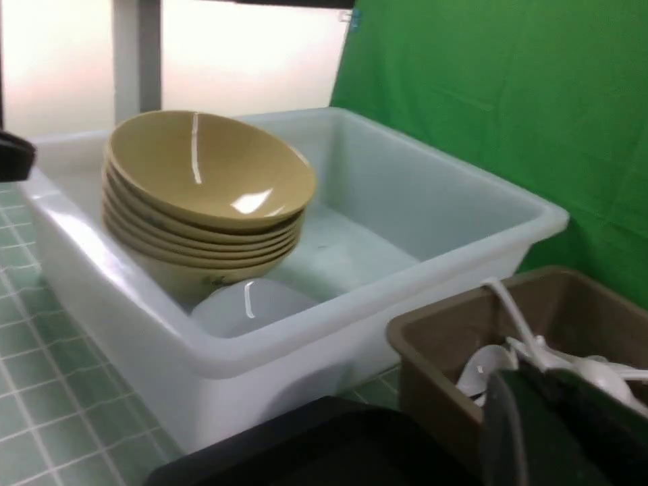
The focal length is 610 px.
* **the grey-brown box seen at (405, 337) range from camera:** 56 centimetres.
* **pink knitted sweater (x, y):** Pink knitted sweater not visible.
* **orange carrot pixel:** No orange carrot in view.
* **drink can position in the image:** No drink can visible.
